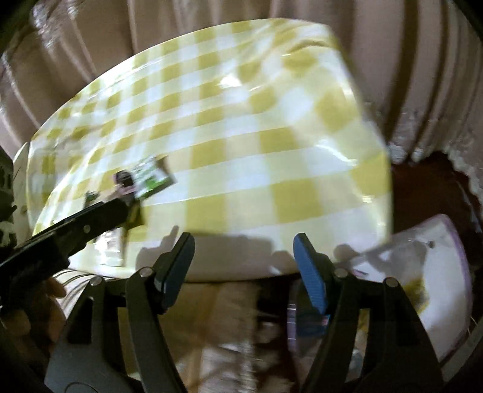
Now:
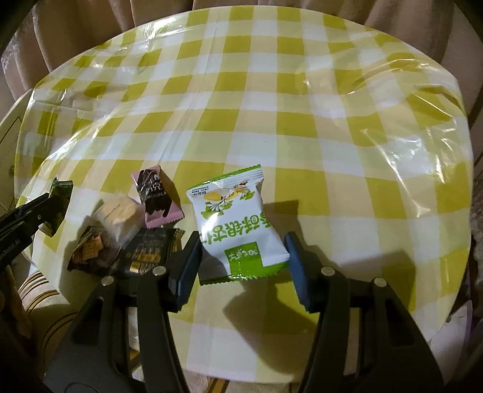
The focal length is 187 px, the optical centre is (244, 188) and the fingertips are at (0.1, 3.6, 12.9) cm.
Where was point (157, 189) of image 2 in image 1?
[127, 178]
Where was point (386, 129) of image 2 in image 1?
[276, 93]
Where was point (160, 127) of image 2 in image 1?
[128, 146]
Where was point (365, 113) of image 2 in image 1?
[261, 89]
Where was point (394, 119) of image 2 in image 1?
[279, 83]
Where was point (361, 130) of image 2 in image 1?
[259, 102]
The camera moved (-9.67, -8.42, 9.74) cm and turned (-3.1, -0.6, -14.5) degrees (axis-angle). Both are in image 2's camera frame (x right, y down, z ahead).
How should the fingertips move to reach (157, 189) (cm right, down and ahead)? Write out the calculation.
In image 1: (127, 178)
Lens distortion: too large to triangulate
Estimated depth ≈ 16.9 cm
Right of the camera ≈ -8.5 cm
Down from the camera ≈ 0.1 cm
From the fingertips = (right, down, depth) − fingertips = (-8.5, 0.1, 16.9) − (0.1, 3.6, 12.9) = (-8.6, -3.5, 4.0) cm
Would closing now pinch that exact spot? no
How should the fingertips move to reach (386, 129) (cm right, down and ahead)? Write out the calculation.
In image 1: (276, 93)
Lens distortion: too large to triangulate
Estimated depth ≈ 19.7 cm
Right of the camera ≈ 20.3 cm
Down from the camera ≈ -8.3 cm
From the fingertips = (right, down, depth) − fingertips = (20.3, -8.3, 19.7) − (0.1, 3.6, 12.9) = (20.2, -11.9, 6.8) cm
Would closing now pinch that exact spot? no
